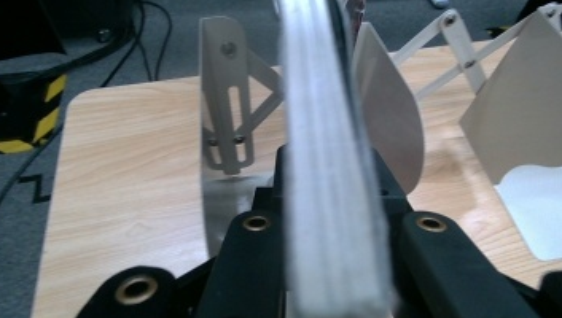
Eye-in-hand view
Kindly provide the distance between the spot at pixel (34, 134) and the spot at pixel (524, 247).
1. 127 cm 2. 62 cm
1. 127 cm
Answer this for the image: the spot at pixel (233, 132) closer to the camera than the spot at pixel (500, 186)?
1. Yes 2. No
1. Yes
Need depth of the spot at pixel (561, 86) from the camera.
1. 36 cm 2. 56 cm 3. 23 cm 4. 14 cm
3. 23 cm
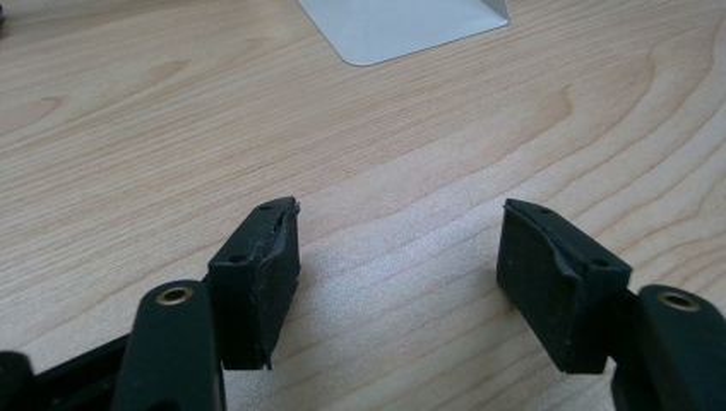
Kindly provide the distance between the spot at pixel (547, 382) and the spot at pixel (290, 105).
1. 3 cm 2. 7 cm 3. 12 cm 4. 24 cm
3. 12 cm
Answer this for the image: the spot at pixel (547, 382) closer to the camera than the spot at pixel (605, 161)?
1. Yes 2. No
1. Yes
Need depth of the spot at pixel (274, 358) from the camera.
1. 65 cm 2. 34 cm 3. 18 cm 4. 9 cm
4. 9 cm
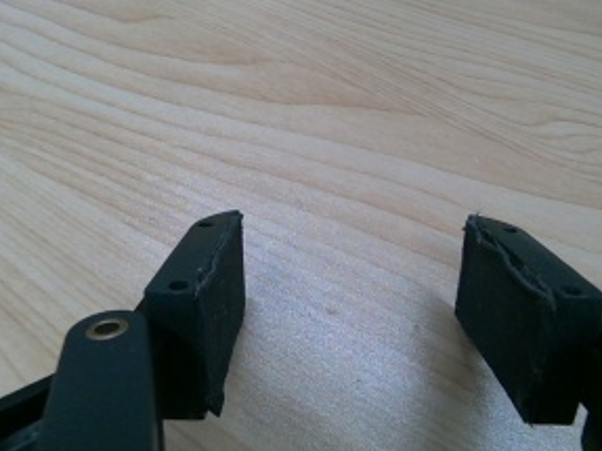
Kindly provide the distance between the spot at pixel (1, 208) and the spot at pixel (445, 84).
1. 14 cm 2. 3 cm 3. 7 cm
1. 14 cm
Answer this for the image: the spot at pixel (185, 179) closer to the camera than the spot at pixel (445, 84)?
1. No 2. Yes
2. Yes
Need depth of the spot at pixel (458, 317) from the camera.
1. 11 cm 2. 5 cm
1. 11 cm
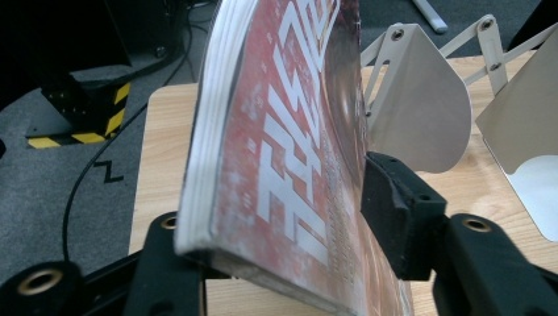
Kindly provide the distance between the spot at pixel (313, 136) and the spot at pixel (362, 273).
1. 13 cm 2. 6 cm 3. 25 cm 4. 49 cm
2. 6 cm
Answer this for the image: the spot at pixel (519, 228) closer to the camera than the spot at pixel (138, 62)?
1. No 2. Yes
2. Yes
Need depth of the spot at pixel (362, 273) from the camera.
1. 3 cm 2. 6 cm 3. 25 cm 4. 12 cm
4. 12 cm
